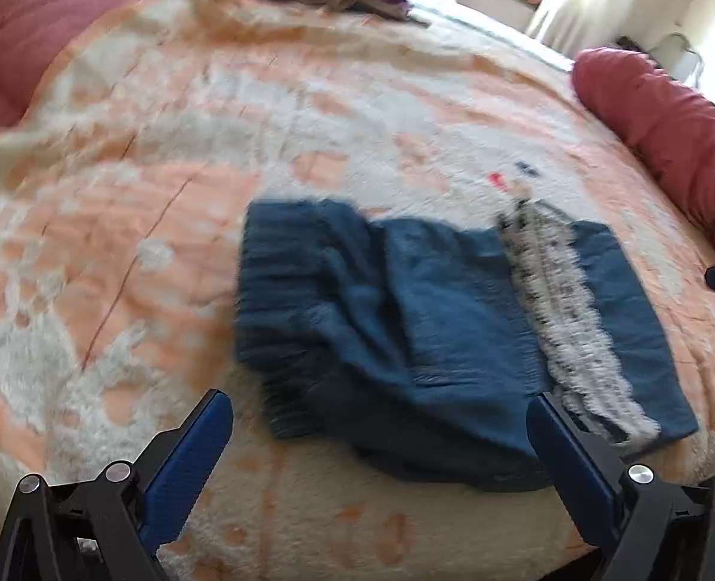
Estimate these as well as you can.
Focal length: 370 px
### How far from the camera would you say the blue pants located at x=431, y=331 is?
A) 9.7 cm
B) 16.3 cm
B) 16.3 cm

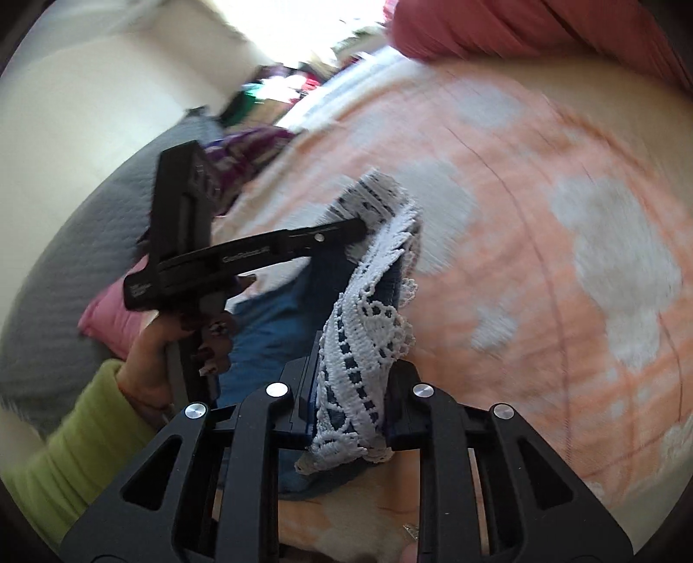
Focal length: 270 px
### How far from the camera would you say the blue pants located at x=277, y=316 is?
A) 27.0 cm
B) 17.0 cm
A) 27.0 cm

